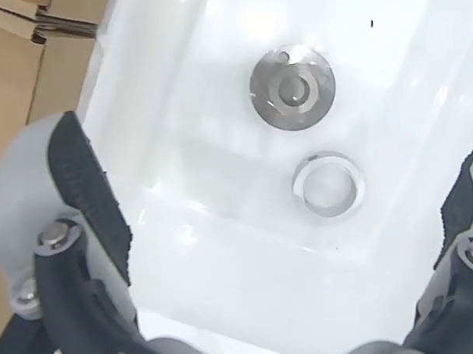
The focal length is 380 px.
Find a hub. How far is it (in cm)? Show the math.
Location: (292, 88)
Opposite edges: (252, 102), (333, 75)
Span in pixels = √((333 - 252)² + (102 - 75)²) = 85 px
True span ≈ 5.5 cm
Distance from the camera = focal length · true span / span in pixels = 380 · 5.5 / 85 = 24.6 cm
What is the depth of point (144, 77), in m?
0.247
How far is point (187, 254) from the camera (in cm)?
27.2
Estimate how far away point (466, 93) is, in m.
0.256
